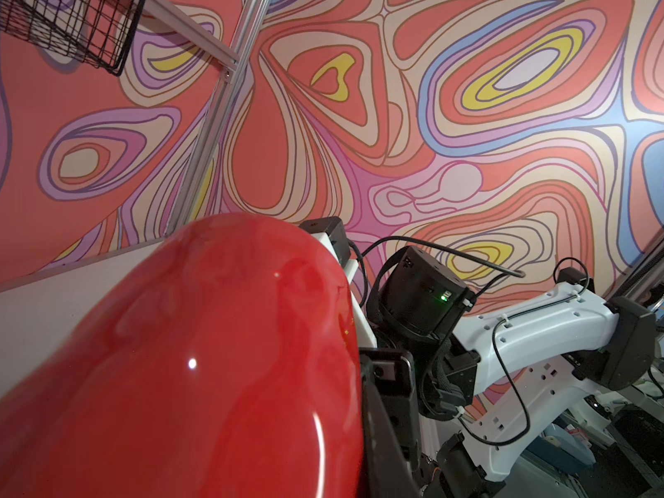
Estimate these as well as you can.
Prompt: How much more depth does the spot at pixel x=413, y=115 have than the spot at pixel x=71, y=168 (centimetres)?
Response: approximately 13.0cm

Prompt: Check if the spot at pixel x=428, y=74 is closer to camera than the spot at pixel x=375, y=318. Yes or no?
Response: no

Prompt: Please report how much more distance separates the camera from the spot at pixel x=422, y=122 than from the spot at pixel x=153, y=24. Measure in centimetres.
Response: approximately 13.2cm

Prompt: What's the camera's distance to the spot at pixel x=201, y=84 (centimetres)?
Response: approximately 62.7cm

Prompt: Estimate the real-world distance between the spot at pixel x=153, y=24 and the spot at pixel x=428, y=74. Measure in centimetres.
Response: approximately 52.0cm

